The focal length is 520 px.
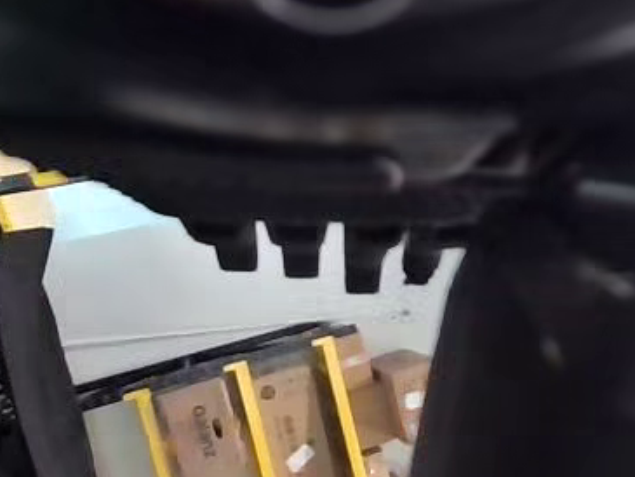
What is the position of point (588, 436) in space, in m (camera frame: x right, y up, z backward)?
(0.024, -0.018, -0.044)

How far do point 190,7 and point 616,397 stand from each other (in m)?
0.050

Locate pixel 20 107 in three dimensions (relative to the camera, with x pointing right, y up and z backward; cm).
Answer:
(-3.0, 1.3, -5.7)

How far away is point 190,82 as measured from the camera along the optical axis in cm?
5.3

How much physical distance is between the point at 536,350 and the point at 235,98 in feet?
0.124

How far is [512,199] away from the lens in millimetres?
56

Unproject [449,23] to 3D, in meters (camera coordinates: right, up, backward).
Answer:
(0.011, 0.018, -0.048)

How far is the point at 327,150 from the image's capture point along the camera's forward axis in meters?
0.057

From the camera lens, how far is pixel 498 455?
0.048 metres

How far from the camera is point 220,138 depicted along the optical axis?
5.7 cm

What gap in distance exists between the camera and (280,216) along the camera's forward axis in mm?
70

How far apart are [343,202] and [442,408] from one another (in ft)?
0.087

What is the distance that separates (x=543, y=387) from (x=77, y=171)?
0.186ft

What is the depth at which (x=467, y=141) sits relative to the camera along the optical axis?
55 millimetres

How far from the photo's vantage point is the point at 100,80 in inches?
2.12

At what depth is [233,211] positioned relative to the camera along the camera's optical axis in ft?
0.233
